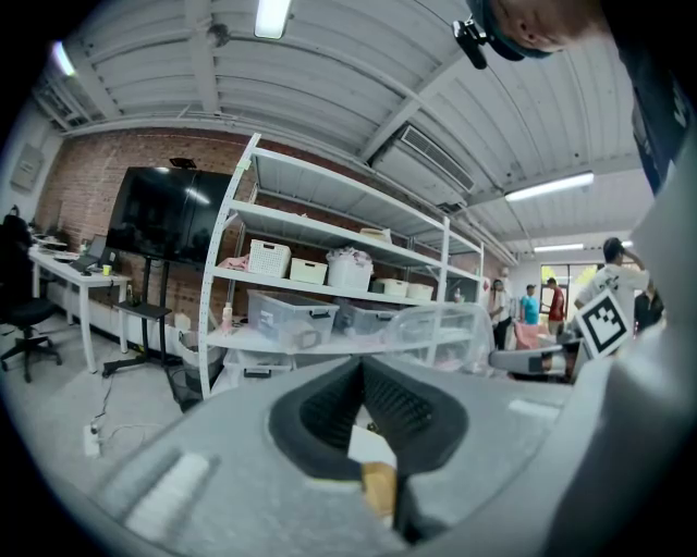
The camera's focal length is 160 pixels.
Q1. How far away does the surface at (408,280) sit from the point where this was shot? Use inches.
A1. 82.6

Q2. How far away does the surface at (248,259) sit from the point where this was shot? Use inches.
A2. 39.1

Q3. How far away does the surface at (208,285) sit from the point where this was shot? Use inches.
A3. 29.8

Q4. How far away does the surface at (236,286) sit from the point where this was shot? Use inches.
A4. 51.4

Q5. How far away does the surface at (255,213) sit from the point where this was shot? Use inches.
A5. 34.1

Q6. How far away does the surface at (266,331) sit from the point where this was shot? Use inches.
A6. 38.2

